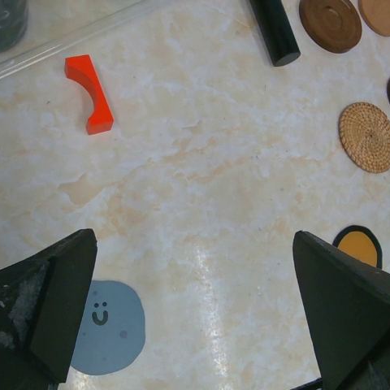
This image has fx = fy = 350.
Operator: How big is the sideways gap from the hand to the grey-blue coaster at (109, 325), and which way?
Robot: 7.7 cm to the left
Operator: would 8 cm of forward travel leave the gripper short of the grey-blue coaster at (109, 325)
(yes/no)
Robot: no
